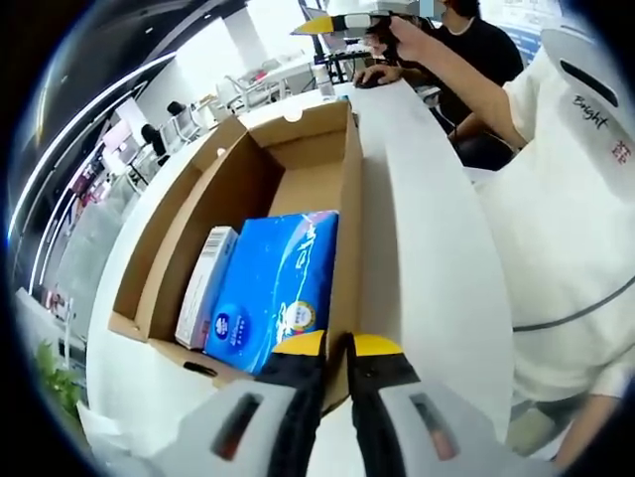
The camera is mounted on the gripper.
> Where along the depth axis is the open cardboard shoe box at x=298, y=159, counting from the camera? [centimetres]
29.7 cm
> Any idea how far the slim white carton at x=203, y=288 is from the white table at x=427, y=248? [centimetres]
21.0 cm
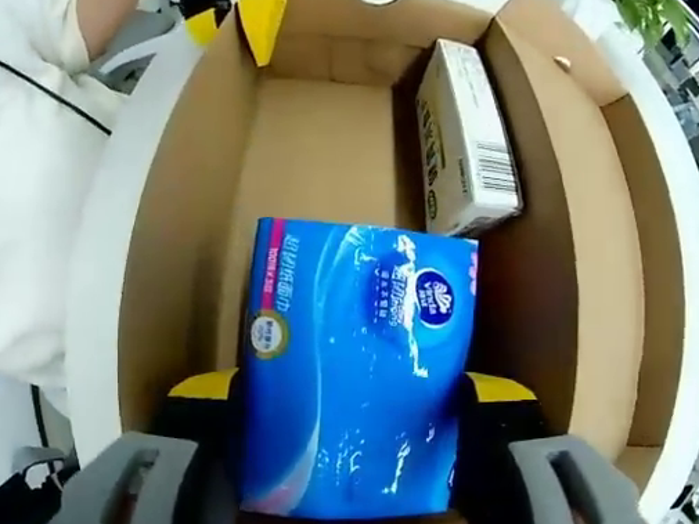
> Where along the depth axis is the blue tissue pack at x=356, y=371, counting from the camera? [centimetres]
9.8 cm
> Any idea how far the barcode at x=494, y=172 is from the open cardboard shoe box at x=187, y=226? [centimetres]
13.9 cm
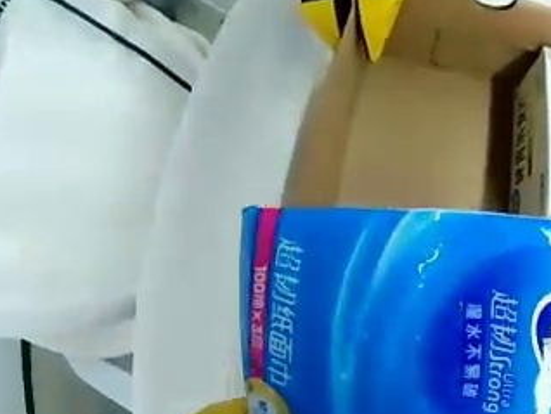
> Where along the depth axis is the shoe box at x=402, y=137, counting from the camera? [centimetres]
24.2 cm
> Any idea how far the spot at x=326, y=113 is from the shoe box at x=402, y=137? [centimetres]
8.5 cm
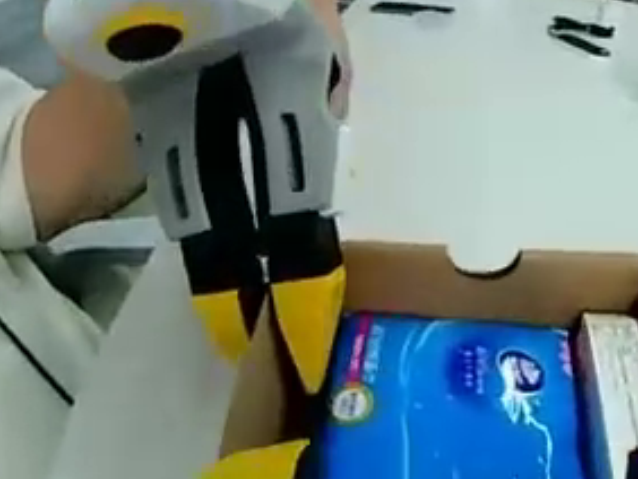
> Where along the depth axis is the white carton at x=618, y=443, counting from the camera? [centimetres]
12.6 cm
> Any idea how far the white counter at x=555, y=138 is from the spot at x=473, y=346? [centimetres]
34.7 cm
